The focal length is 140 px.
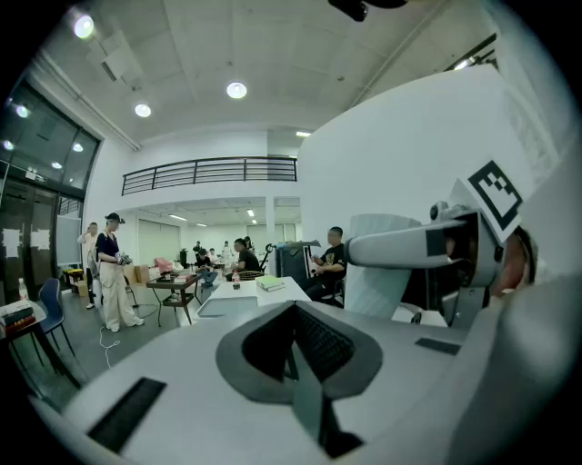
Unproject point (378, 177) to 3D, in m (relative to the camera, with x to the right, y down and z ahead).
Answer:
(0.925, -0.593, 1.256)

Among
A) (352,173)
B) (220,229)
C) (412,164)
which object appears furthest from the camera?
(220,229)

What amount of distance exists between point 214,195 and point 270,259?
233.3cm

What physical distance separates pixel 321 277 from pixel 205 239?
23.333ft

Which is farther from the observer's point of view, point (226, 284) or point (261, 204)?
point (261, 204)

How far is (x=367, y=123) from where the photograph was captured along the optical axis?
4.093 ft

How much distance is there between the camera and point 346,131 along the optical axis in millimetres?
1652

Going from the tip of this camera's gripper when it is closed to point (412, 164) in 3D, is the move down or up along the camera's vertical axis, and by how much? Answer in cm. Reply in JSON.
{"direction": "up", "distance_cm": 64.6}

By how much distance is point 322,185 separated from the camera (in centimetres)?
245.5

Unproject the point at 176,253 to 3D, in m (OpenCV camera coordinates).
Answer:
(-6.523, 1.178, 6.433)

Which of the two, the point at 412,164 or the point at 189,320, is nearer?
the point at 412,164

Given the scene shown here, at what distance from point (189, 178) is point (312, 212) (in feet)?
12.283

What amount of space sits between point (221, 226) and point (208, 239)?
3.231 ft

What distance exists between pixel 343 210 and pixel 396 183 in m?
0.856

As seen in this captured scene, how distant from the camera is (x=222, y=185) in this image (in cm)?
346.3

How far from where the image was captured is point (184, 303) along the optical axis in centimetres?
142.6

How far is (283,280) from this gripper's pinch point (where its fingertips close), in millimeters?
1253

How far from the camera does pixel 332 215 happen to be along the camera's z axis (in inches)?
85.13

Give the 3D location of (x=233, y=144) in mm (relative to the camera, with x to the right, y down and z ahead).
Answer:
(-1877, -2857, 3777)

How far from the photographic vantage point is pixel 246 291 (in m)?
1.035

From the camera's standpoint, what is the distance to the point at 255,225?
7466 mm

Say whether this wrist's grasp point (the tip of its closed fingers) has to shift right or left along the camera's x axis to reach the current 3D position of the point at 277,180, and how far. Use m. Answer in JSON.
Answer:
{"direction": "left", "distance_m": 0.404}

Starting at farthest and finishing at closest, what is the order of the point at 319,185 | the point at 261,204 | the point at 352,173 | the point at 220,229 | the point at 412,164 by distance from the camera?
the point at 220,229, the point at 261,204, the point at 319,185, the point at 352,173, the point at 412,164

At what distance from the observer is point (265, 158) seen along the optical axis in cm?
381.9

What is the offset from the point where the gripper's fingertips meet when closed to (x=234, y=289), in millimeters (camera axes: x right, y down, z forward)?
(-490, 419, 947)

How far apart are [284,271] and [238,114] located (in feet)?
16.058

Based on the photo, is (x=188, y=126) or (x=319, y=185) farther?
(x=188, y=126)
